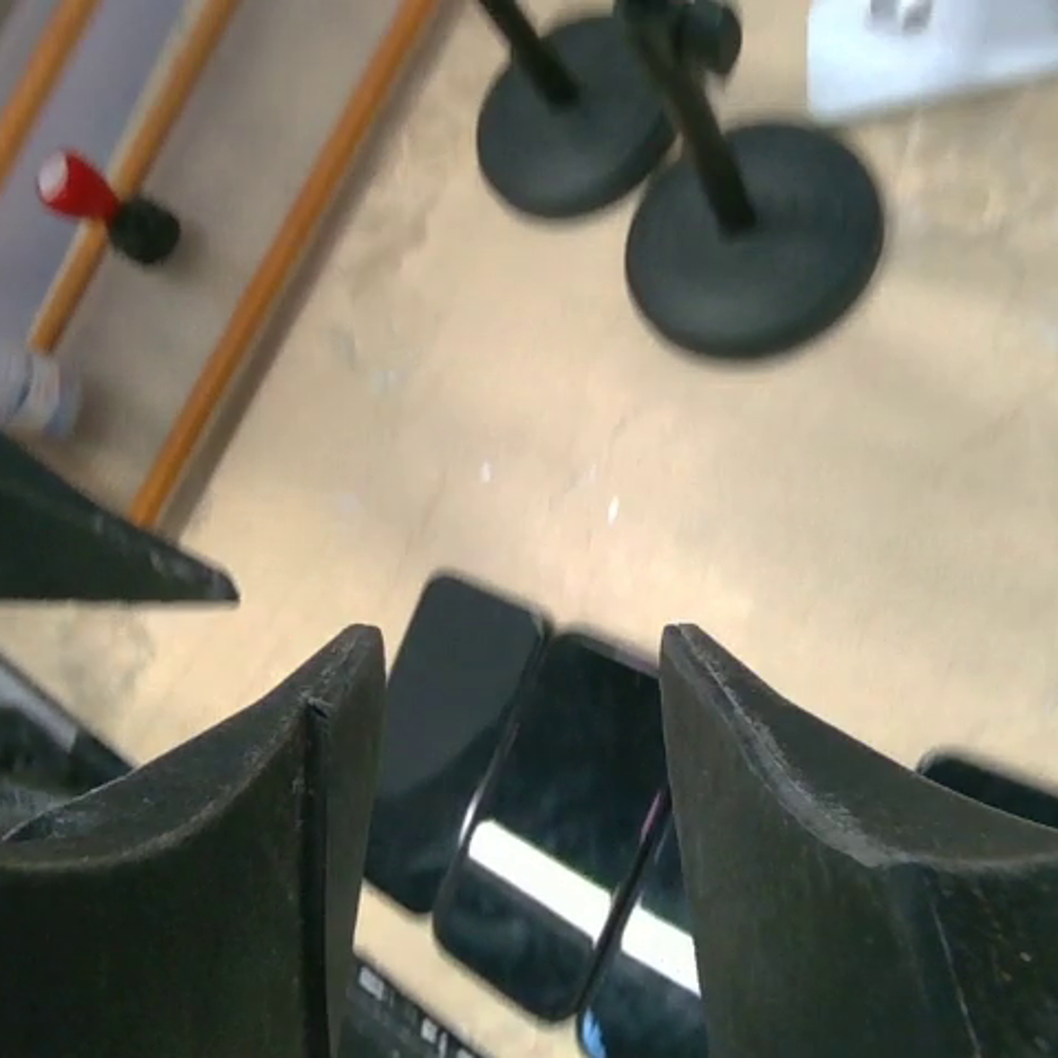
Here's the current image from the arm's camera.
Prompt: In the picture, is the phone stand at column 900, row 54 further left or further right than the thin dark phone at column 543, row 876?
Response: Right

Prompt: To head to the thin dark phone at column 543, row 876, should the phone stand at column 900, row 54 move down or up in the image?
Response: Down

